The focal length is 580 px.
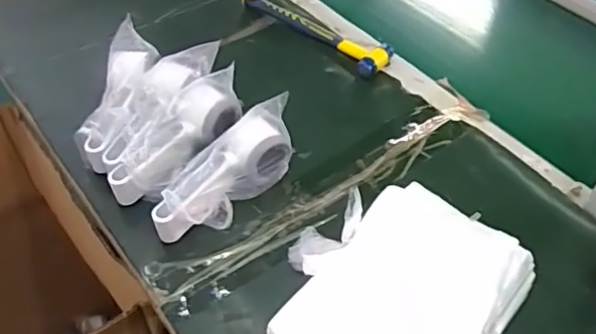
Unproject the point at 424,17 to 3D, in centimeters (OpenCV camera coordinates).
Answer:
(61.2, -72.4, 279.0)

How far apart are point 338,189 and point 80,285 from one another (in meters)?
0.638

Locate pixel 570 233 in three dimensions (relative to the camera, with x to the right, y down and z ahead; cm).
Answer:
(27.6, 6.8, 58.5)

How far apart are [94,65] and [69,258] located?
422 mm

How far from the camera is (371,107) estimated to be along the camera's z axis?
723 millimetres

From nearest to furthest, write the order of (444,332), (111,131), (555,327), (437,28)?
1. (444,332)
2. (555,327)
3. (111,131)
4. (437,28)

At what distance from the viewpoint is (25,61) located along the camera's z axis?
76.7 centimetres

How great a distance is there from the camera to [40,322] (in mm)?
1032

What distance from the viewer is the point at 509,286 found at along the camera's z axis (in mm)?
506

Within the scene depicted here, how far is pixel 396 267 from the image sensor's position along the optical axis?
0.520 meters

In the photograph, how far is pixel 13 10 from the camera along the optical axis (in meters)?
0.838

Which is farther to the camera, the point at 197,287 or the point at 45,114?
the point at 45,114

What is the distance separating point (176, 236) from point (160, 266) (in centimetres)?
3.4

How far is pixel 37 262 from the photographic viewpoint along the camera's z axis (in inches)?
39.72

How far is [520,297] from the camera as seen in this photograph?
51.5 cm

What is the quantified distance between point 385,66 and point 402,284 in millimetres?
356

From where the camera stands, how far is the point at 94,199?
627 mm

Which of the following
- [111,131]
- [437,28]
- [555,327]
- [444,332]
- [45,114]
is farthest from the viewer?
[437,28]

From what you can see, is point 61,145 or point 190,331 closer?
point 190,331

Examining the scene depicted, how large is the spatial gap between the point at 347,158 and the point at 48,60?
42.5cm

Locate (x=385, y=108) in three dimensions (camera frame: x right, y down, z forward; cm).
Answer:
(10.9, -7.4, 72.0)

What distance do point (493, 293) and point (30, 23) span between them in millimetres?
713

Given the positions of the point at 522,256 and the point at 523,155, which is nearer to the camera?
the point at 522,256
